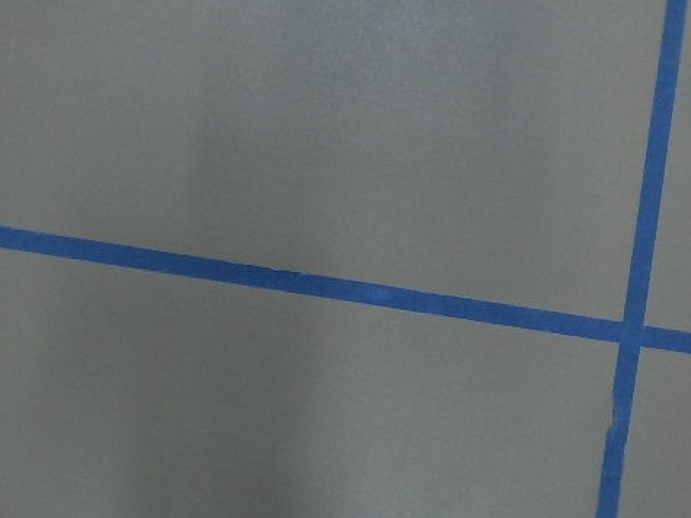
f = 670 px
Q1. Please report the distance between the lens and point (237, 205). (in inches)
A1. 12.6 inches.

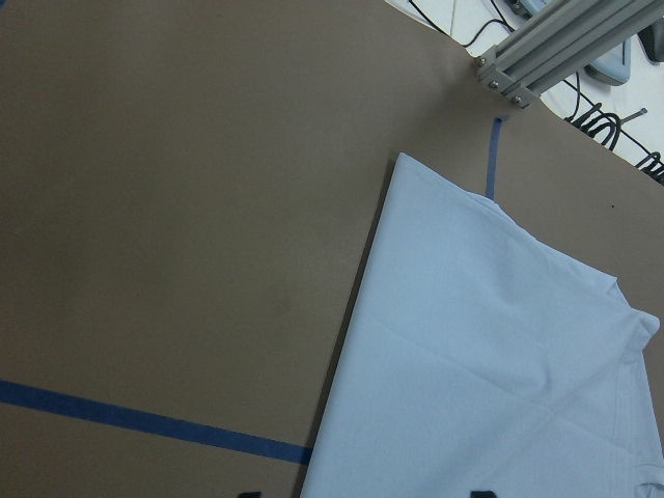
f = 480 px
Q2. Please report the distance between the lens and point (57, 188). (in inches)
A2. 10.9 inches.

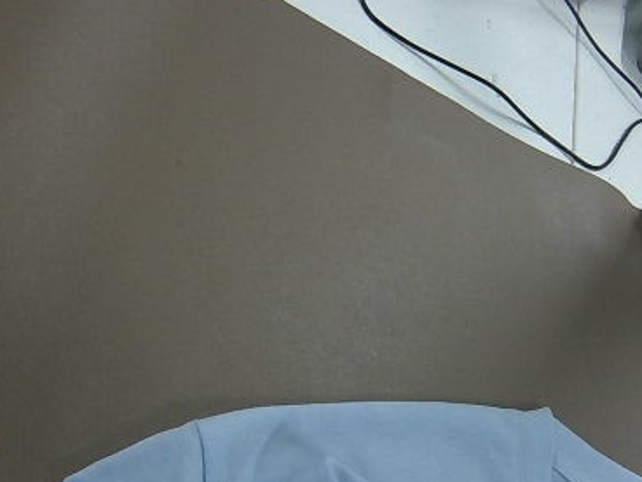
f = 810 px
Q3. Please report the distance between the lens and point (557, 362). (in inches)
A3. 14.5 inches.

